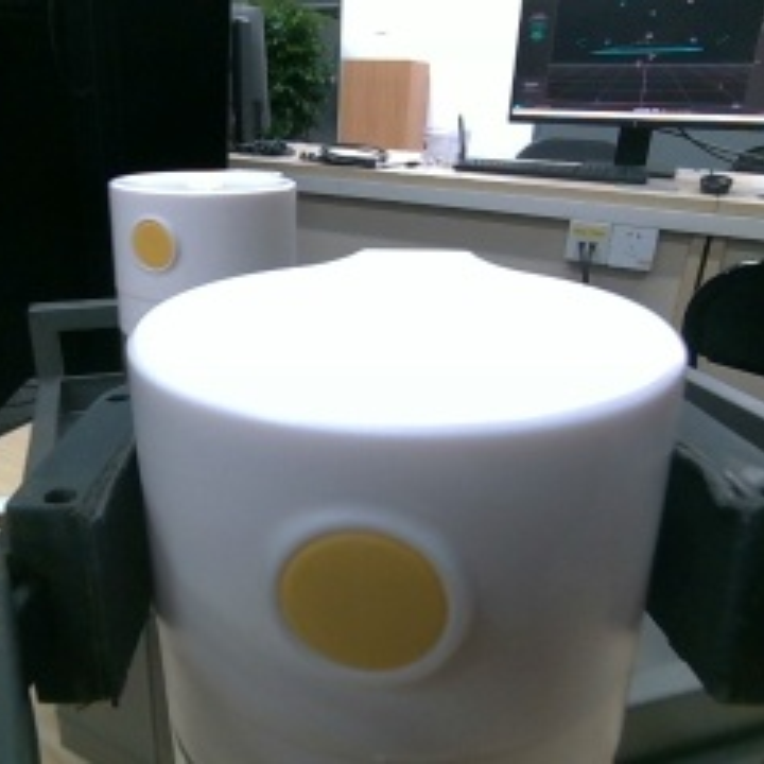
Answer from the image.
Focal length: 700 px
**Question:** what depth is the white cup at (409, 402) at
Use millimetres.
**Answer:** Roughly 59 mm.

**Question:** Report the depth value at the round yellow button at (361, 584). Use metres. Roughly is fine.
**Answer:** It's about 0.06 m away.

